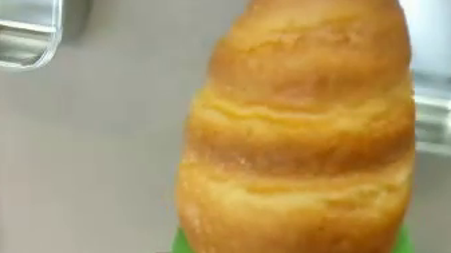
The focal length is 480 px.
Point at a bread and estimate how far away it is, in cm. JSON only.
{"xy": [299, 145], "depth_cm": 10.0}
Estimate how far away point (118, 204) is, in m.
0.354
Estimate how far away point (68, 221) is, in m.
0.366
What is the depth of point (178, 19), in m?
0.304
